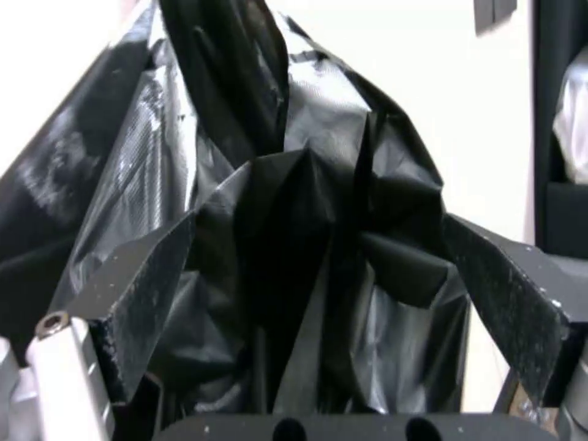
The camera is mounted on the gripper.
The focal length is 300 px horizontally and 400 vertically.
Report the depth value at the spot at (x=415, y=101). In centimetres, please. 32.4 centimetres
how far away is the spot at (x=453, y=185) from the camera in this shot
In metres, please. 0.406 metres
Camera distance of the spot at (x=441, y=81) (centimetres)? 35.8 centimetres
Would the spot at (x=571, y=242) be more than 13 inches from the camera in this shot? yep
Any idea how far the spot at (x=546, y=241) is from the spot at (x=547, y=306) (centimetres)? 88.4 centimetres
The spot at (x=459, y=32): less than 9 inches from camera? nope
